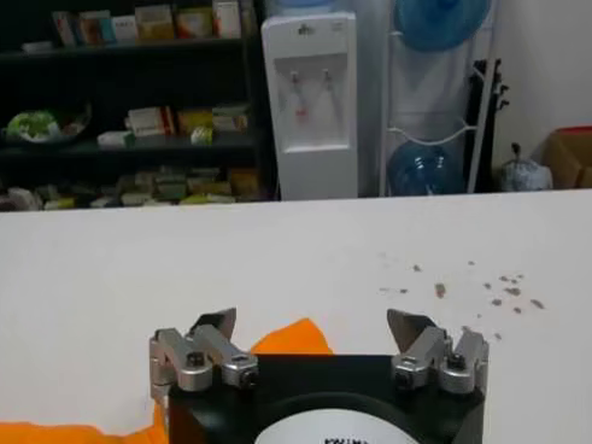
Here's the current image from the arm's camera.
In this photo, of the spot at pixel (3, 286) and the spot at pixel (418, 103), the more distant one is the spot at pixel (418, 103).
The estimated distance from the spot at pixel (463, 89) to the spot at pixel (402, 70) is 0.26 m.
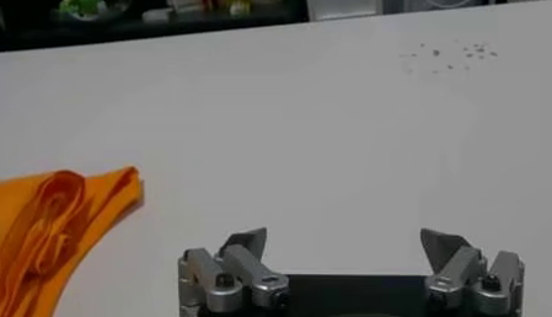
In this photo, of the spot at pixel (91, 48) and the spot at pixel (413, 202), the more distant one is the spot at pixel (91, 48).
The estimated distance from the spot at pixel (91, 48) to the spot at pixel (43, 194) is 0.45 m.
